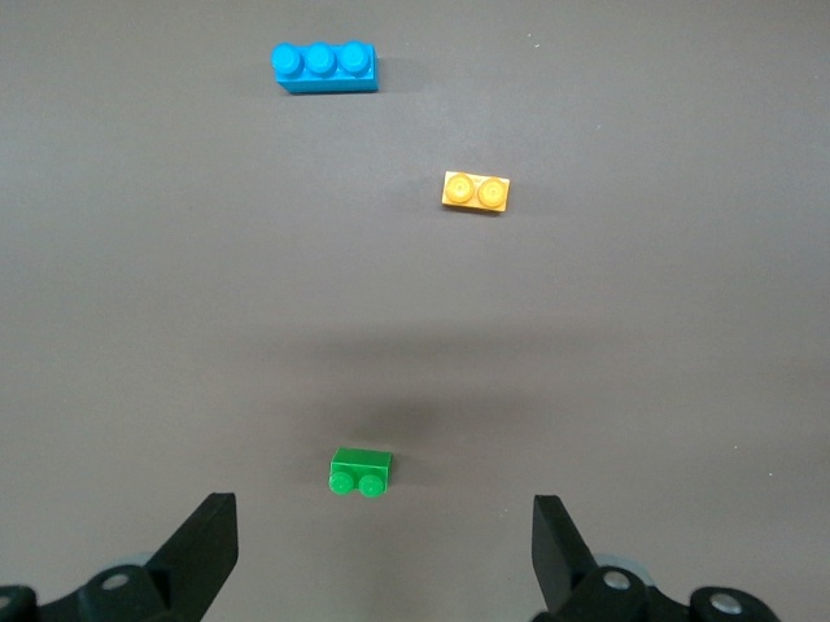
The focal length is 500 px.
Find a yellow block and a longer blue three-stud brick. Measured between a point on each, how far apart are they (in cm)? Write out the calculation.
Yellow block: pixel (468, 191), depth ≈ 47.4 cm
Longer blue three-stud brick: pixel (318, 68), depth ≈ 46.2 cm
Gap in the image plane ≈ 17.9 cm
Depth gap = 47.4 - 46.2 = 1.2 cm
Straight-line distance = √(gap in the image plane² + depth gap²) = √(17.9² + 1.2²) = 17.9 cm
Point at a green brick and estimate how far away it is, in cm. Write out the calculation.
Pixel: (361, 469)
Opposite edges: (330, 469), (388, 475)
Apparent span = √((388 - 330)² + (475 - 469)²) = 58 px
Actual span ≈ 6.3 cm
Distance from the camera = focal length · actual span / apparent span = 500 · 6.3 / 58 = 54.3 cm
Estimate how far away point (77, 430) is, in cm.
59.0
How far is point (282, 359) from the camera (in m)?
0.564
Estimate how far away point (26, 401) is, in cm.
58.5
